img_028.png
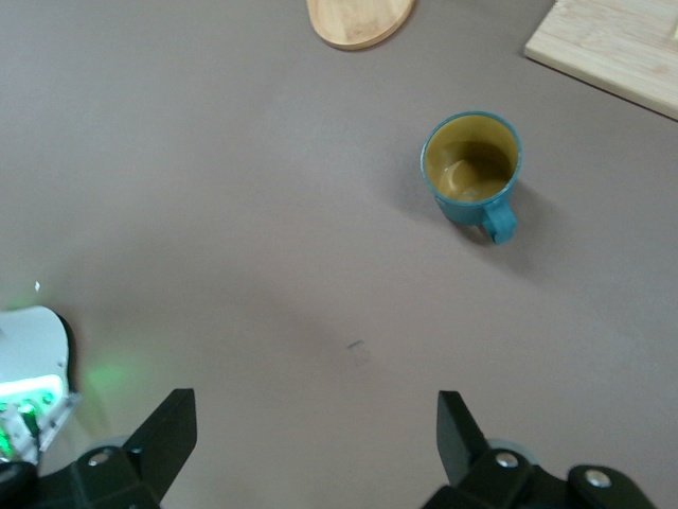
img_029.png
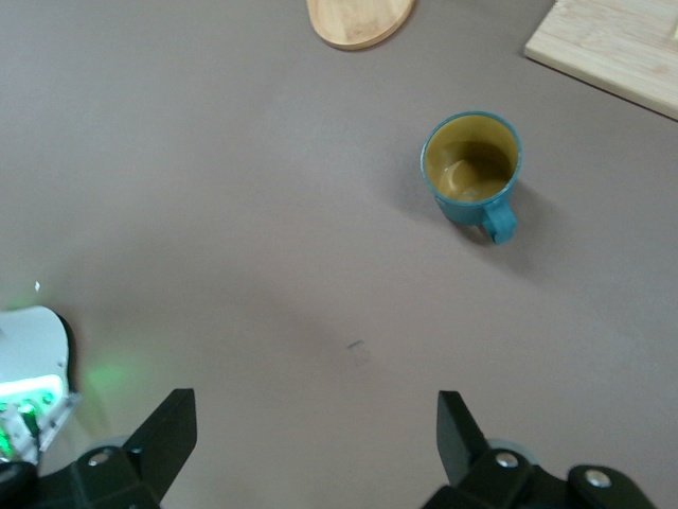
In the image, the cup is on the right.
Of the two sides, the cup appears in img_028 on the right.
